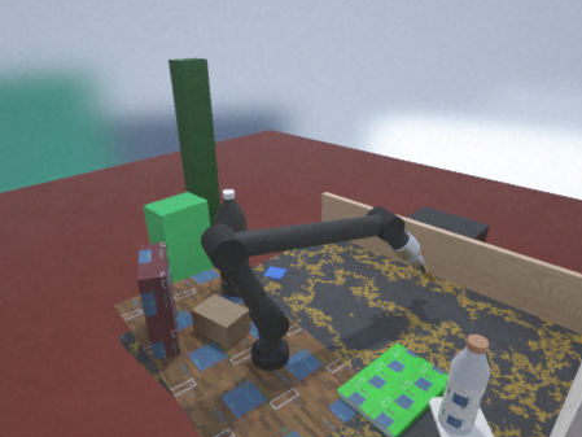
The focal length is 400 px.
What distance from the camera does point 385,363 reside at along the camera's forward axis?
908 mm

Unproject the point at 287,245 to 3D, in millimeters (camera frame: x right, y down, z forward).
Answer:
(-9, 57, 827)

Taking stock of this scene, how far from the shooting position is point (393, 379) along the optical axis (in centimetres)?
86.6

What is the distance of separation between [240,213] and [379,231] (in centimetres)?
37.2

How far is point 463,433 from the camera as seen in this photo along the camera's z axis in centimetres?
64.9

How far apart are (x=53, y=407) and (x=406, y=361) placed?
5.922ft

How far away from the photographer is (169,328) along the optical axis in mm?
918

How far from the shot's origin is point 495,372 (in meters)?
0.905

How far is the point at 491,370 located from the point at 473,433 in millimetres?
302

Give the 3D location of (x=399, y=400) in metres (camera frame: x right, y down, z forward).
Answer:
(0.225, 0.377, 0.816)

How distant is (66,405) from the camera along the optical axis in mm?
1898

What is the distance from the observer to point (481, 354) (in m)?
0.596

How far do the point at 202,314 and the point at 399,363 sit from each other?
0.486 m

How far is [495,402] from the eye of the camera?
830 millimetres

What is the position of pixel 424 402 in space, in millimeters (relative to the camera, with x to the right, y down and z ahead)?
(274, 380, 810)

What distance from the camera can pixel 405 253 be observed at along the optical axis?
1.017m
